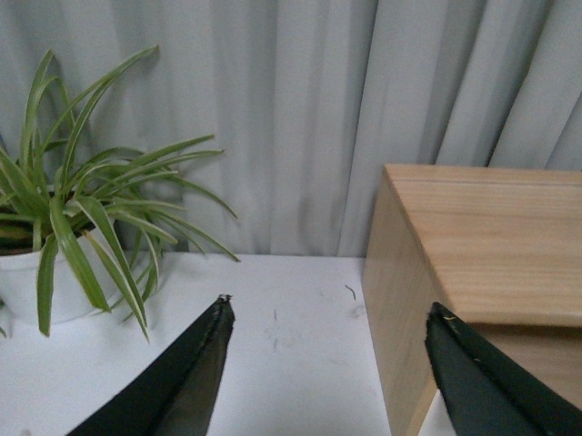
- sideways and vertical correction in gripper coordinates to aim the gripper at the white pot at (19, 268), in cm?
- To center the white pot at (19, 268) on the tool axis, the gripper moves 31.9 cm left and 18.1 cm down.
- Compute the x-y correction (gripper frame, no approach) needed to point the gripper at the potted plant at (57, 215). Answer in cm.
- Move the gripper 26.7 cm left and 12.3 cm down.
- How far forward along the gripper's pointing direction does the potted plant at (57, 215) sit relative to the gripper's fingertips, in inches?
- Estimated 10.8 in.
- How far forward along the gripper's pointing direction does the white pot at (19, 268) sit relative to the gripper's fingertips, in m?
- 0.254 m from the fingertips.
